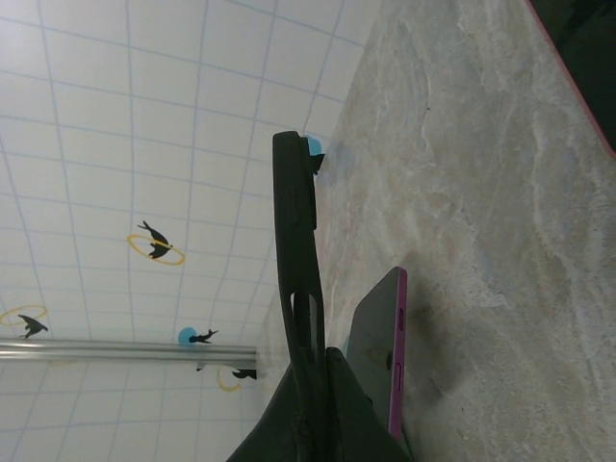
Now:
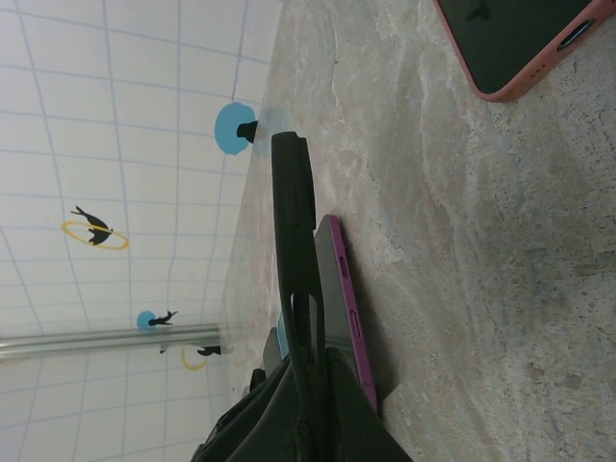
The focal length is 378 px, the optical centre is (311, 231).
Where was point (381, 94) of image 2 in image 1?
[484, 144]
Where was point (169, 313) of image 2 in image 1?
[210, 331]
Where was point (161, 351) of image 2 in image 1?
[197, 369]
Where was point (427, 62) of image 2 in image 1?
[543, 119]
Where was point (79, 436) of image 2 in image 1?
[114, 445]
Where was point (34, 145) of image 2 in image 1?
[117, 162]
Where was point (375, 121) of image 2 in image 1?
[475, 169]
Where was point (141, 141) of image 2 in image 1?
[212, 165]
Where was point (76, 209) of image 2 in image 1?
[143, 223]
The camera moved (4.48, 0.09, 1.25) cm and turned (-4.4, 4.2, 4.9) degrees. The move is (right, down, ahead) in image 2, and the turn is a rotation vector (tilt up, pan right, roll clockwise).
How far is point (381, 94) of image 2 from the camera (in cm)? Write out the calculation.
In image 1: (484, 144)
Lens distortion: small
With the camera's turn undone = (484, 144) rotated by (4.4, -4.2, -4.9) degrees = (446, 103)
Shift in x = 446 - 381 = 65 px
Pixels from centre = 446 - 311 = 135 px
Depth = (focal length · move right - pixels from centre · move ahead) / shift = (378 · 4.48 - 135 · 1.25) / 65 = (1693.44 - 168.75) / 65 = 1524.69 / 65 = 23.5 cm
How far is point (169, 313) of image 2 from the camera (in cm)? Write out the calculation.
In image 1: (210, 331)
Lens distortion: small
With the camera's turn undone = (210, 331) rotated by (4.4, -4.2, -4.9) degrees = (190, 312)
Shift in x = 190 - 169 = 21 px
Pixels from centre = 190 - 311 = -121 px
Depth = (focal length · move right - pixels from centre · move ahead) / shift = (378 · 4.48 - (-121) · 1.25) / 21 = (1693.44 - (-151.25)) / 21 = 1844.69 / 21 = 87.8 cm
